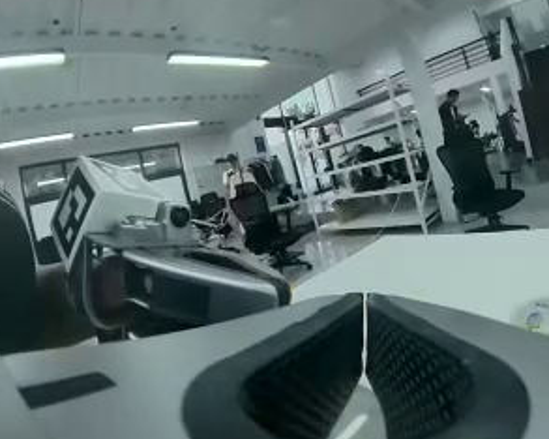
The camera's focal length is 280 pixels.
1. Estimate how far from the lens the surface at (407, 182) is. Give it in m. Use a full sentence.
Relative to the camera, the surface at (407, 182) sits at a depth of 3.31 m.
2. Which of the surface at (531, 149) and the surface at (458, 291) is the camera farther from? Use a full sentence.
Depth comparison of the surface at (531, 149) and the surface at (458, 291): the farther is the surface at (531, 149).
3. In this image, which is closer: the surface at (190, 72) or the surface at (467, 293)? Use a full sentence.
Between the surface at (190, 72) and the surface at (467, 293), the one that comes first in depth is the surface at (467, 293).
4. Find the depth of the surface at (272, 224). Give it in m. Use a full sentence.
Measured from the camera, the surface at (272, 224) is 3.32 m away.
